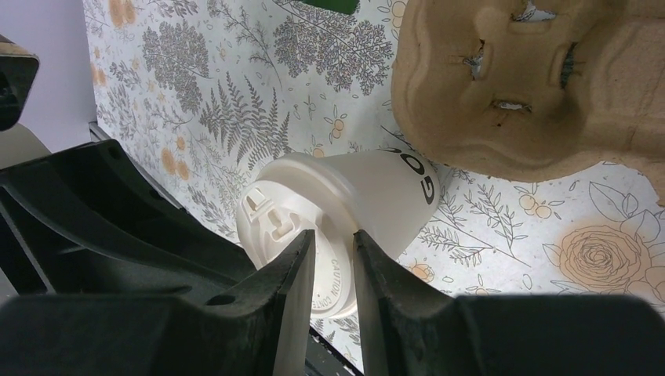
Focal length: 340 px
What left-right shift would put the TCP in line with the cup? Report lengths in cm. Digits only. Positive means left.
-0.1
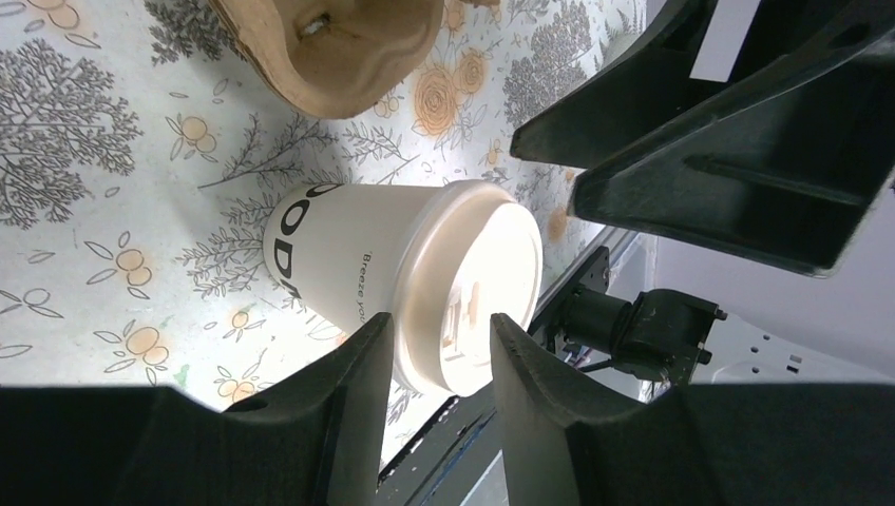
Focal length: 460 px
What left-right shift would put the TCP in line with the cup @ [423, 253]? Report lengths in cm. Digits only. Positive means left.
0.7
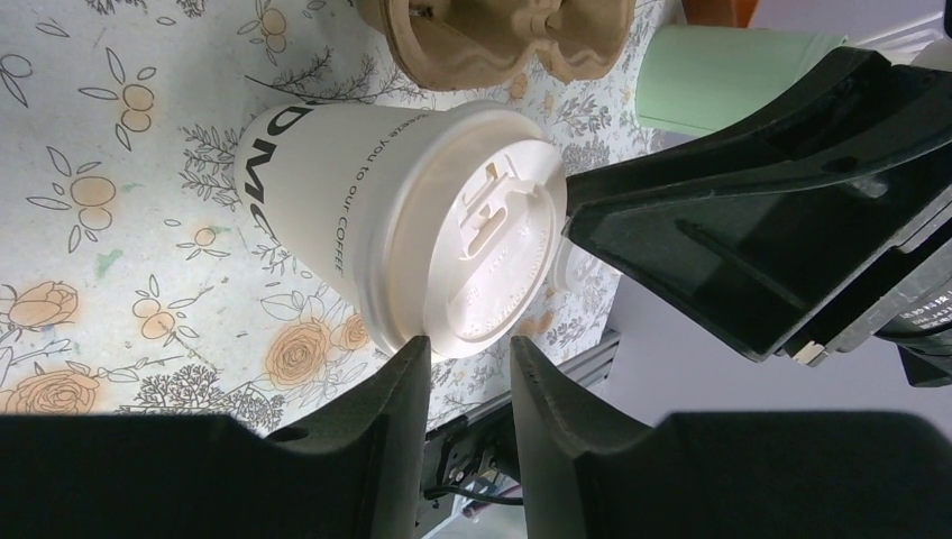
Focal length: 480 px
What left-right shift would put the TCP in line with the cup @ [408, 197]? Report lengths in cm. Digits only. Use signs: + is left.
1.8
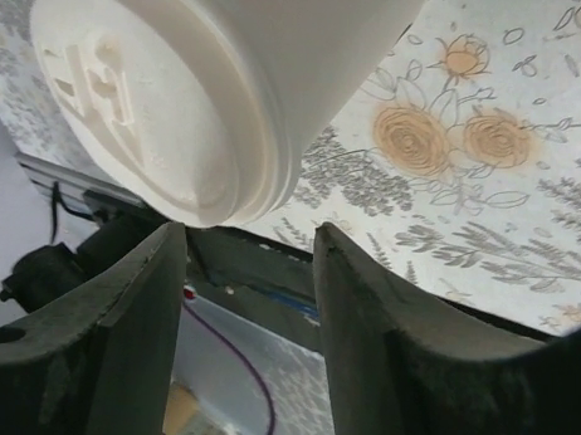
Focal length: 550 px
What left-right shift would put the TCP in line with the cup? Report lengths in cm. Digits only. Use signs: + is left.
0.6
